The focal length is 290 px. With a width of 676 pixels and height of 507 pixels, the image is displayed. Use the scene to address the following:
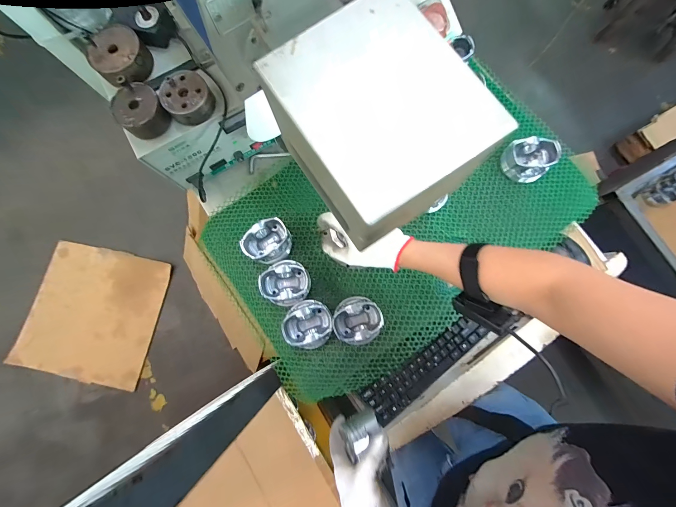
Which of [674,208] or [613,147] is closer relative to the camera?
[674,208]

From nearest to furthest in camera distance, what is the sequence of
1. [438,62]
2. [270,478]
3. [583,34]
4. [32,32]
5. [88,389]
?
[438,62], [32,32], [270,478], [88,389], [583,34]

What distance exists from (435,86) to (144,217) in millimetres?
1586

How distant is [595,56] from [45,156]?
2.87 m

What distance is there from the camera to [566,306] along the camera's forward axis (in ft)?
0.90

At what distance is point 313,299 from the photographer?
524 mm

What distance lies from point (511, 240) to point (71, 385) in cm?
167.8

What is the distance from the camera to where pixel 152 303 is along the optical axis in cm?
133.6

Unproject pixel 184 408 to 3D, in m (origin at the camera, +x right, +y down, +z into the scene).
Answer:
(-0.658, 0.661, 1.251)

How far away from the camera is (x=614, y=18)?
1323mm

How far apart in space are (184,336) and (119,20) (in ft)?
3.76

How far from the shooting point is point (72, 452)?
1134 mm

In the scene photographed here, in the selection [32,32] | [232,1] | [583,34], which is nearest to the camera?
[232,1]

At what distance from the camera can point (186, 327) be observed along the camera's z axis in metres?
1.28

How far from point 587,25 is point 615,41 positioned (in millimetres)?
145

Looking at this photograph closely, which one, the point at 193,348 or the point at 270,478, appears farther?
the point at 193,348

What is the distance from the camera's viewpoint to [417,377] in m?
0.58

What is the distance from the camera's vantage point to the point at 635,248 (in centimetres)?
66.3

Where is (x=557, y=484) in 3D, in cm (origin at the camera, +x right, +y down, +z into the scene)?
(14.9, 15.6, 19.9)

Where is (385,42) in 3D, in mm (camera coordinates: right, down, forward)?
(27, -119, 165)

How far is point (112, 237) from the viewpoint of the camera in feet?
4.44

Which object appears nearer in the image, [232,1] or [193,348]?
[232,1]

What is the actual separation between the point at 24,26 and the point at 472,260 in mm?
736
